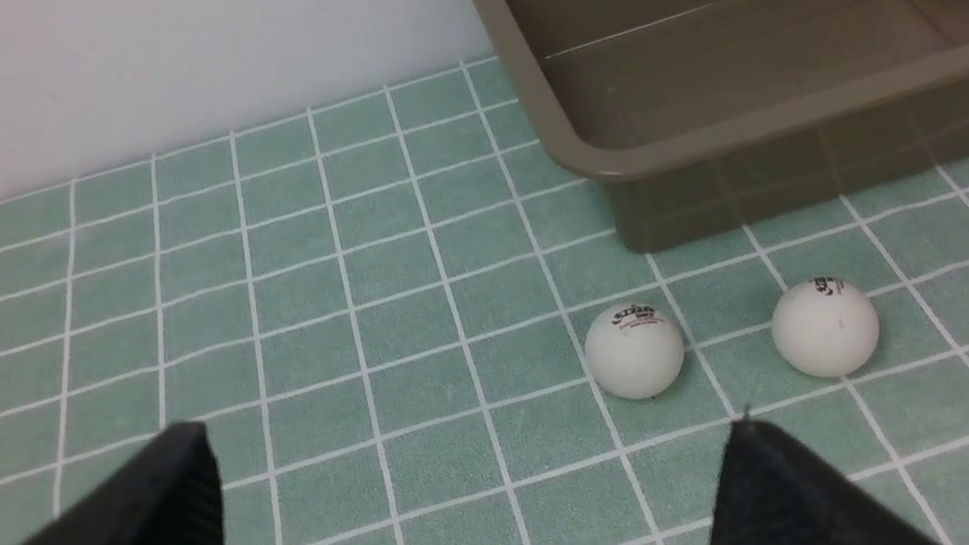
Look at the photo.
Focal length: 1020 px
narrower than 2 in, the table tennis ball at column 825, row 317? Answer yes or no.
Yes.
